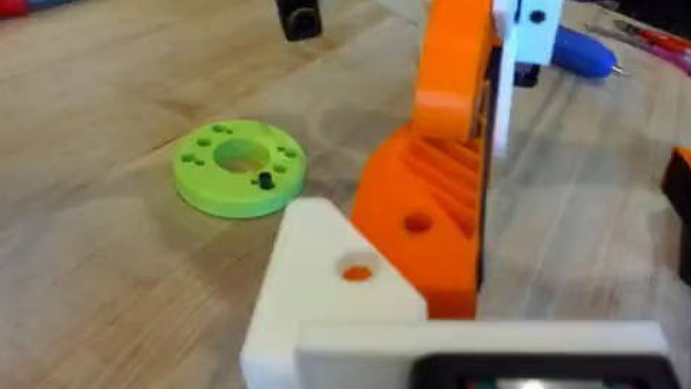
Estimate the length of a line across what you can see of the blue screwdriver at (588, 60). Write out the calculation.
True span ~ 4.7 cm
Endpoints: (582, 77), (597, 41)
Span in pixels = sqrt((597 - 582)**2 + (77 - 41)**2) = 39 px
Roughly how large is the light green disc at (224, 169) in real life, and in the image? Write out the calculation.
True span ~ 8.5 cm
Endpoints: (173, 169), (304, 169)
Span in pixels = 304 - 173 = 131 px
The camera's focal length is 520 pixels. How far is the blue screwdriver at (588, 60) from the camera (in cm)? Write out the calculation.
Distance = focal length * true span / span in pixels = 520 * 4.7 / 39 = 62.7 cm
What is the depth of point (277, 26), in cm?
57.3
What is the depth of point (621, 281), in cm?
39.2
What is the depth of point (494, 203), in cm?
42.7
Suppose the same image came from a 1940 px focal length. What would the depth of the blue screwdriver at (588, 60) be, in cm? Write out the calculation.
Distance = focal length * true span / span in pixels = 1940 * 4.7 / 39 = 233.8 cm
